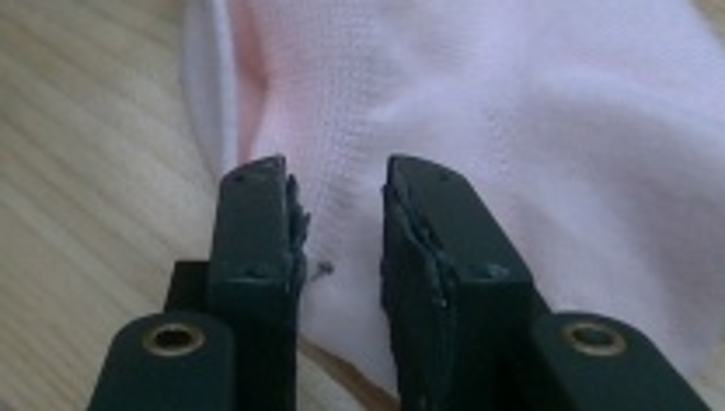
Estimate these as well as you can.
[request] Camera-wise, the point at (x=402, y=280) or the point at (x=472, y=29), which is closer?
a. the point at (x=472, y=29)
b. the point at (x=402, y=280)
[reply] b
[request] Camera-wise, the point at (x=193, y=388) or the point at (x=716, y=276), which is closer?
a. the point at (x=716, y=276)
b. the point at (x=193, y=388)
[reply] b
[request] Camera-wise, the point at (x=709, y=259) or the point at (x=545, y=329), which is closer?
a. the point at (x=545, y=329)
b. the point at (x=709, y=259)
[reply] a
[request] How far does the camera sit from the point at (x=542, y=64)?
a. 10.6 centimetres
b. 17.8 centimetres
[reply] a
